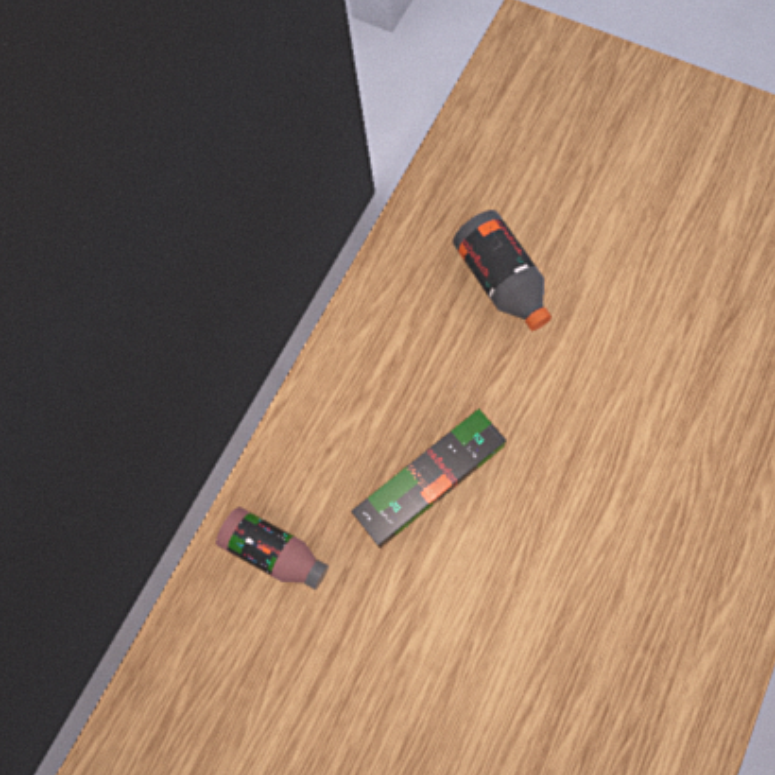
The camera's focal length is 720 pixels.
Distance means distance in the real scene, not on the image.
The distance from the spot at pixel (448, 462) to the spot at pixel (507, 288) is 8.5 inches.
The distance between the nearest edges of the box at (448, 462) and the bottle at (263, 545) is 2.2 inches.
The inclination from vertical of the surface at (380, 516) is 90 degrees.
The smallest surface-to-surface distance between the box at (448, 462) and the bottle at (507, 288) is 4.6 inches.
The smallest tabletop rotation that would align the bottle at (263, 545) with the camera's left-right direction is 28 degrees.
